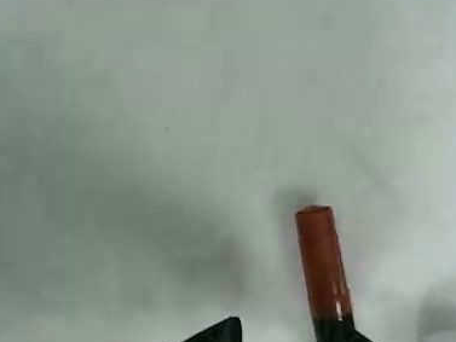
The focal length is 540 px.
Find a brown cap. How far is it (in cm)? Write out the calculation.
Position in the image: (327, 291)
Opposite edges: (313, 205), (332, 318)
Span in the image = sqrt((332 - 313)**2 + (318 - 205)**2) = 115 px
True span ~ 2.8 cm
Depth = focal length * true span / span in the image = 540 * 2.8 / 115 = 13.1 cm
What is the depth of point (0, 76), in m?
0.120
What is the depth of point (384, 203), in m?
0.139
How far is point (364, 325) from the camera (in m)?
0.146
